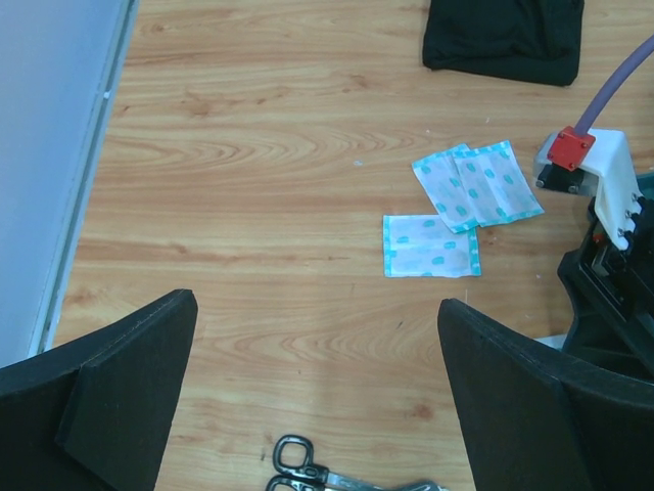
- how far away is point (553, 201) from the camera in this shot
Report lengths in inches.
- 17 inches
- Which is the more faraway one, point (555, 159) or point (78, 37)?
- Point (78, 37)
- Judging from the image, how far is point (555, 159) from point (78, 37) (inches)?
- 21 inches
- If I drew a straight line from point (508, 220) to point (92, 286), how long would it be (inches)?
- 16 inches
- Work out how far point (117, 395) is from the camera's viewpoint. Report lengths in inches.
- 4 inches
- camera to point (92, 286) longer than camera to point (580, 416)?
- Yes
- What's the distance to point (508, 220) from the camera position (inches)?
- 17 inches
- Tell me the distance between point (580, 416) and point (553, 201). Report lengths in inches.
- 16 inches
